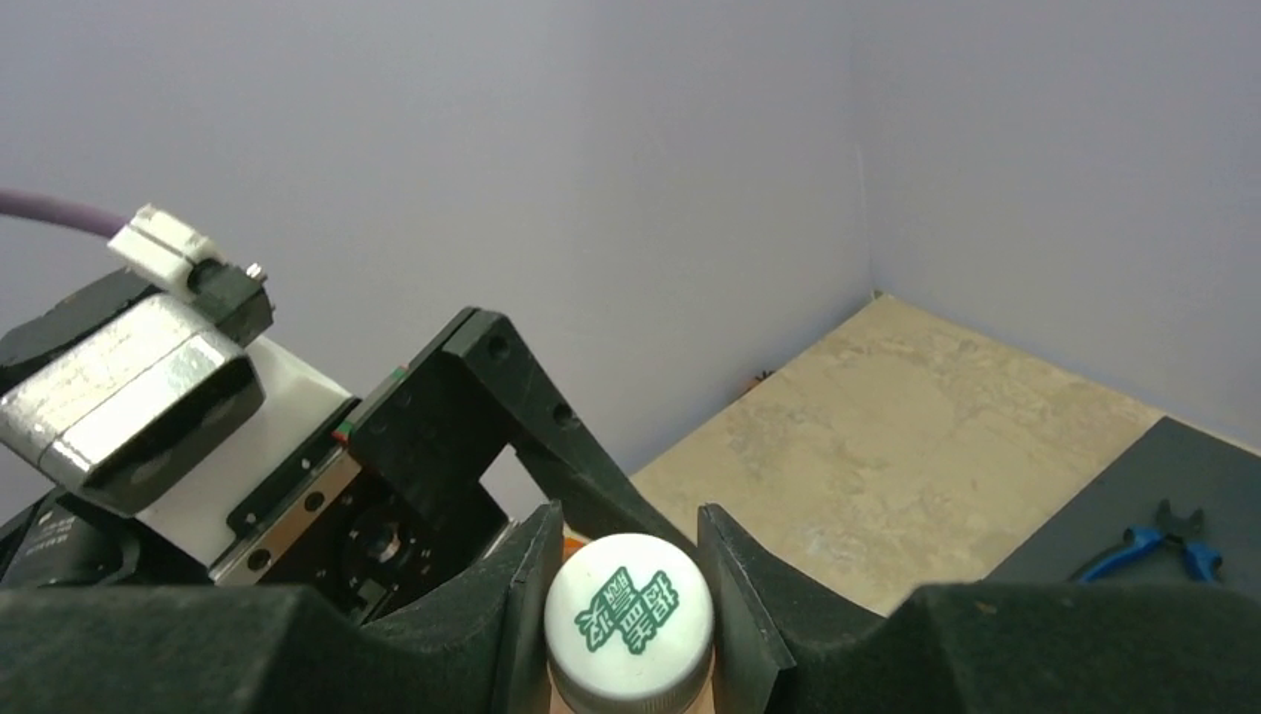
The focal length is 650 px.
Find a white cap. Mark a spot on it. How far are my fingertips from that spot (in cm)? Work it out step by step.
Where the fingertips would meet: at (631, 523), depth ≈ 14.6 cm
White cap: at (628, 613), depth ≈ 10.3 cm
Ahead = object depth - fingertip depth = 10.3 - 14.6 = -4.3 cm
Right of the fingertips ≈ 0.0 cm
Down from the fingertips ≈ 0.4 cm
Distance = √(ahead² + right² + down²) = √((-4.3)² + 0.0² + 0.4²) = 4.3 cm
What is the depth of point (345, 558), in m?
0.19
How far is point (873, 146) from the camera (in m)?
0.77
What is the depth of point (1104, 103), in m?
0.54
